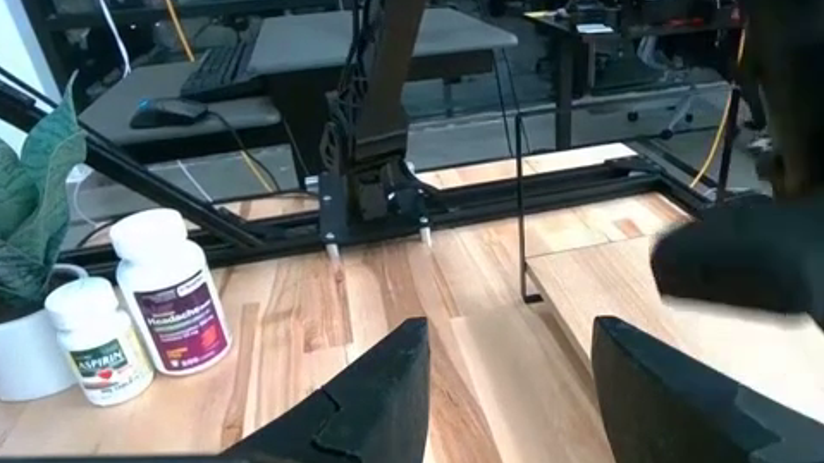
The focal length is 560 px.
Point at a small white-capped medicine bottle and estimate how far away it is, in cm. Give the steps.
Position in the image: (164, 276)
Edges: (141, 211), (197, 371)
Size in the image = √((197 − 141)² + (371 − 211)²) = 170 px
Real size ≈ 13.6 cm
Depth = focal length × real size ÷ size in the image = 560 × 13.6 ÷ 170 = 44.8 cm
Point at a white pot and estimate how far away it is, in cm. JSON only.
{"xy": [18, 360], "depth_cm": 43.7}
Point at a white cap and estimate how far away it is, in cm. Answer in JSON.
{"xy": [83, 300], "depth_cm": 40.9}
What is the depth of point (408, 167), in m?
0.658
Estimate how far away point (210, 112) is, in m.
0.926
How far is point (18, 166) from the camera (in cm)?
40.9
